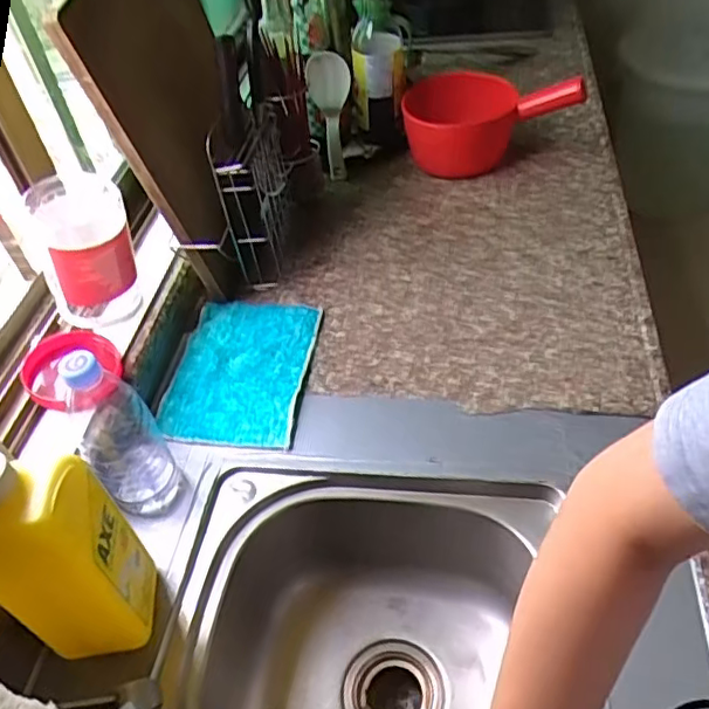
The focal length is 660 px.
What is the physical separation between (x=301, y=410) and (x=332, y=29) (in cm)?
65.2

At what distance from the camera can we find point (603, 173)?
100.6 centimetres

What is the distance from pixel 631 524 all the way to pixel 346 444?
42.2 cm

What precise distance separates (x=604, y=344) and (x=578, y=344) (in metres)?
0.029

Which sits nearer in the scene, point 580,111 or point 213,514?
point 213,514

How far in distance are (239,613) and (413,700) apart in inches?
9.10

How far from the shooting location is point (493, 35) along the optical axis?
47.67 inches

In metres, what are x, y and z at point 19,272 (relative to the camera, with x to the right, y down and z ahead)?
(-0.428, -0.105, 0.844)

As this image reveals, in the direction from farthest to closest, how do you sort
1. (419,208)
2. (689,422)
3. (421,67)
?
(421,67), (419,208), (689,422)

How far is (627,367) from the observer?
75.7 centimetres

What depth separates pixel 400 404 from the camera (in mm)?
761

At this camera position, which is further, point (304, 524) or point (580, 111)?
point (580, 111)

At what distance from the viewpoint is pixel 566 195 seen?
984 mm

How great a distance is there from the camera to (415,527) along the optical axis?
82.2 cm

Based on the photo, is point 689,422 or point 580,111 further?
point 580,111

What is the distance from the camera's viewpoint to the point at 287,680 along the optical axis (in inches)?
29.18

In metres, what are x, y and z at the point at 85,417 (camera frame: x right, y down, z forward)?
(-0.284, 0.066, 0.700)

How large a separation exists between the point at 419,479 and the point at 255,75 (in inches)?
21.24

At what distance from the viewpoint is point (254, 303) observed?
900 millimetres

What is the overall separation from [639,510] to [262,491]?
1.498 feet

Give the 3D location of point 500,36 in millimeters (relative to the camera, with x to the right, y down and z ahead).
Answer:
(271, -590, 1229)

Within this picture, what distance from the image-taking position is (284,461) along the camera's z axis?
0.716 m

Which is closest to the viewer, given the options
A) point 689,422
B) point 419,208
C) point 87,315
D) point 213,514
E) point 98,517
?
point 689,422
